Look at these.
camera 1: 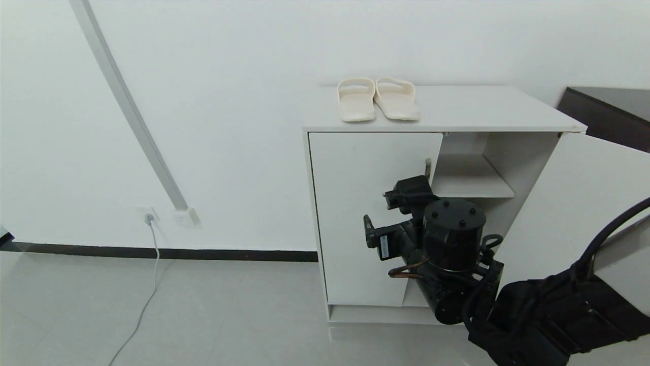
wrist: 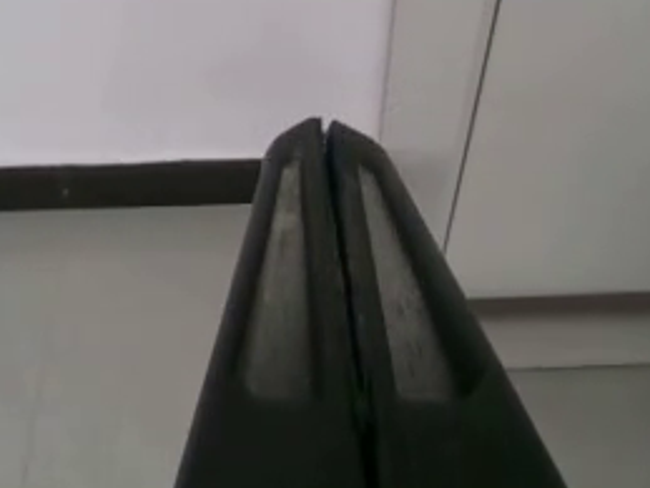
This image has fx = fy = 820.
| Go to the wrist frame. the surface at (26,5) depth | 0.745 m |
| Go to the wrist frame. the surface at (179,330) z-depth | 0.842 m |
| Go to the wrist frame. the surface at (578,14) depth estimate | 0.529 m |
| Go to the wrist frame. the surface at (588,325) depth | 0.871 m |
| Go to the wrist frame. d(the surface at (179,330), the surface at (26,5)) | 0.353 m |
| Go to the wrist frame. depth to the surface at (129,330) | 0.836 m |
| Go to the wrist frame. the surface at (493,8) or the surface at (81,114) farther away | The surface at (81,114) |
